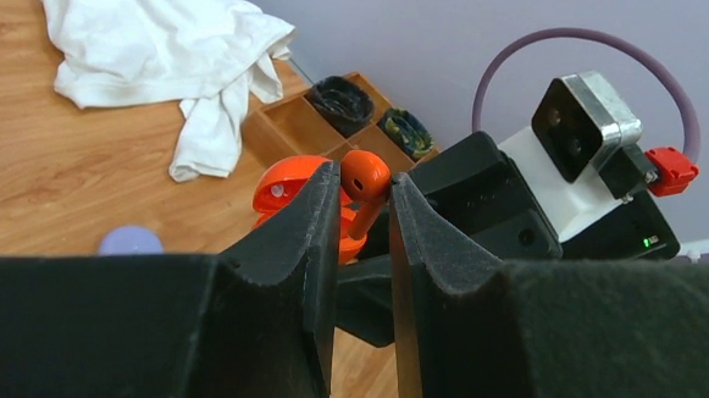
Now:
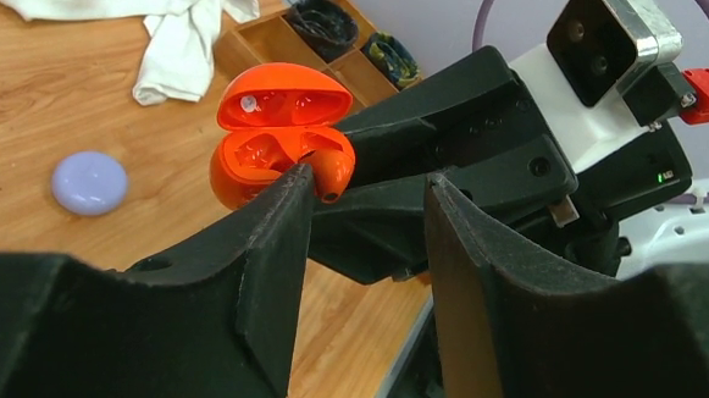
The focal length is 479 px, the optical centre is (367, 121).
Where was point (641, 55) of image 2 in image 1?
[606, 139]
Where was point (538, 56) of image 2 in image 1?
[525, 138]
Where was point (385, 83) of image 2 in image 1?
[400, 155]
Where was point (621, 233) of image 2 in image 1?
hidden
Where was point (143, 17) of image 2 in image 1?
[179, 101]
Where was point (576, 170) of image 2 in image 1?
[561, 239]
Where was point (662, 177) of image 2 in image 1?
[648, 242]
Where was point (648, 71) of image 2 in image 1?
[615, 152]
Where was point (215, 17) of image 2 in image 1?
[243, 99]
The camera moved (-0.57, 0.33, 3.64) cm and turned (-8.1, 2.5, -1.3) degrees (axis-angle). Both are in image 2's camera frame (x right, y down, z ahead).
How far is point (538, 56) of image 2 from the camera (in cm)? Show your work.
In image 1: (525, 138)
Lens distortion: small
Corrected for the turn = (525, 138) rotated by (8.1, -2.5, 1.3) degrees = (503, 74)
Shift in x = 503 − 538 = -35 px
Pixels from centre = 503 − 367 = 136 px
Depth = (focal length × move right − pixels from centre × move ahead) ÷ shift = (479 × (-0.57) − 136 × 3.64) ÷ (-35) = (-273.03 − 495.04) ÷ (-35) = -768.07 ÷ (-35) = 21.9 cm
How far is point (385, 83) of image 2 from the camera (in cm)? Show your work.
In image 1: (400, 155)
Lens distortion: small
Corrected for the turn = (400, 155) rotated by (8.1, -2.5, 1.3) degrees = (379, 88)
Shift in x = 379 − 385 = -6 px, too small to triangulate
Depth ≈ 63.5 cm
